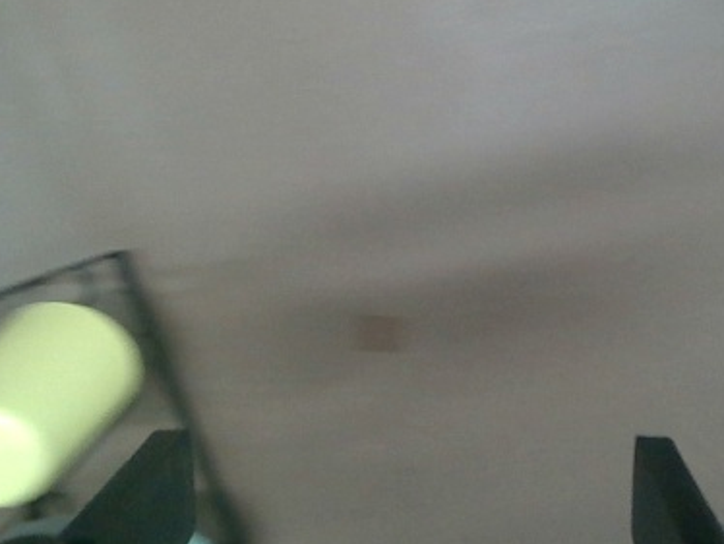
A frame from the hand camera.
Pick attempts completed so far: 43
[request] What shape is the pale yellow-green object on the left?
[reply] Roughly cylindrical
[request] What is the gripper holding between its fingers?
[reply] Nothing
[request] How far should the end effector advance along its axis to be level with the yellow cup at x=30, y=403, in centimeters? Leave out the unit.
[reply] 17.1
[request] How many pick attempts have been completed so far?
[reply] 43 pick attempts
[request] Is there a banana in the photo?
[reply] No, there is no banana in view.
